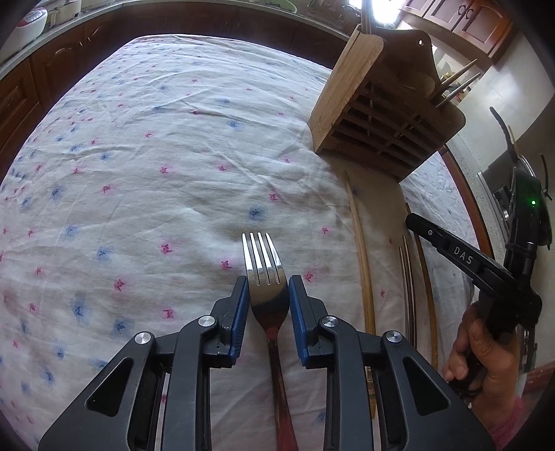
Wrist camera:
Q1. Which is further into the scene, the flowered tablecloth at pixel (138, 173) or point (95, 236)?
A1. the flowered tablecloth at pixel (138, 173)

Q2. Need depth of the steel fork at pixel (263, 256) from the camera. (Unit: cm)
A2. 13.2 cm

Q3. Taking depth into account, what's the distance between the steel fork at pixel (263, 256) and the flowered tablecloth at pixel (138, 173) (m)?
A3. 0.111 m

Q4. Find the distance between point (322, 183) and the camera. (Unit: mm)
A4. 189 mm

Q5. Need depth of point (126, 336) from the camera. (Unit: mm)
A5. 92 mm

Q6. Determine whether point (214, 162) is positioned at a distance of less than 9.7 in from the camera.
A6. yes

